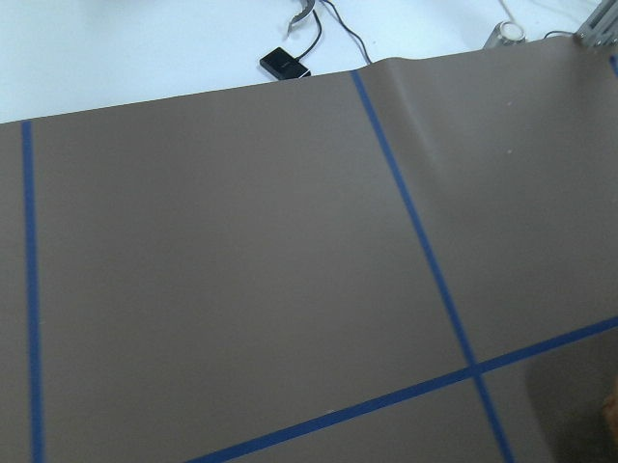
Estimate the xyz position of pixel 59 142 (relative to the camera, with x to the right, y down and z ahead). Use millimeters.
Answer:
(-283, -103, 507)

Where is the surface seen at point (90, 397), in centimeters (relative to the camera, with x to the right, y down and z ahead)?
(-19.8, 14.9, 40.5)

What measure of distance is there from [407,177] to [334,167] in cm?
9.0

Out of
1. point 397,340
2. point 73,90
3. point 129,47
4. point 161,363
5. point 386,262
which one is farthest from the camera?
point 129,47

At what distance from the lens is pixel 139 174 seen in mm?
503

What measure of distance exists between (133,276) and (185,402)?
13.7cm

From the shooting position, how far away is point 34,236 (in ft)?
1.509

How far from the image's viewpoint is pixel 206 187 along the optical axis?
507mm

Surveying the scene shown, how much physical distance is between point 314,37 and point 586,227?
0.511 m

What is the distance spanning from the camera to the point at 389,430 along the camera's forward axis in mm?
426

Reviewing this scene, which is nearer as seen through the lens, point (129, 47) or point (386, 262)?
point (386, 262)

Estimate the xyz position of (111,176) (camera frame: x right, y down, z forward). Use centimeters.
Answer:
(-21.9, -6.4, 49.8)

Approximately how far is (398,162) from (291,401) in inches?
12.05

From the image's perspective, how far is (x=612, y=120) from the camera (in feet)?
2.056

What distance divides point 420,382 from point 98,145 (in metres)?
0.436

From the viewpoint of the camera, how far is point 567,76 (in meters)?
0.649

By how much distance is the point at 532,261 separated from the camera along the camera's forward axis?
1.706 feet

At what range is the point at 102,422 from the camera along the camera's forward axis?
398mm

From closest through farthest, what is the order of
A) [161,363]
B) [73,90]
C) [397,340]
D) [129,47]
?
[161,363] < [397,340] < [73,90] < [129,47]

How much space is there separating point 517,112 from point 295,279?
390 millimetres

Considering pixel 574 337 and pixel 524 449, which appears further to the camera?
pixel 574 337

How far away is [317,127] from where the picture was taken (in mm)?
559

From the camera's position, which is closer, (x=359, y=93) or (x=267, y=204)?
(x=267, y=204)
